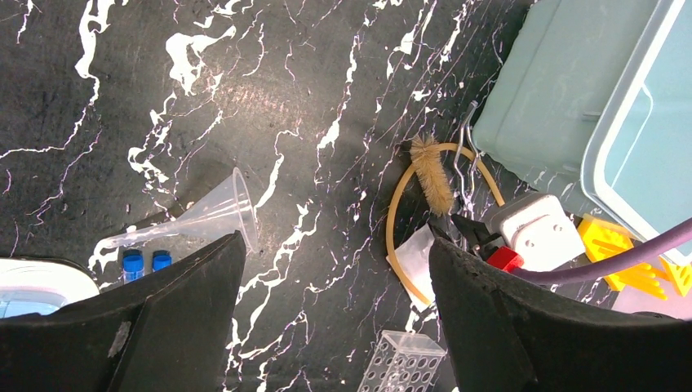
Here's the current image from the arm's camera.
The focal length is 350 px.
<question>Is the breadth of the small brush smaller than 73 mm? Reply YES or NO.</question>
<answer>YES</answer>
<question>In the real world, how long is the small brush? Measure in mm.</question>
<answer>86</answer>
<question>Between the yellow holed rack at x=606, y=240 and the small brush at x=426, y=162, what's the distance? Measure in mm.</question>
<answer>396</answer>
<question>Along the viewing direction, how far away is the small brush? Measure in mm.</question>
<answer>355</answer>
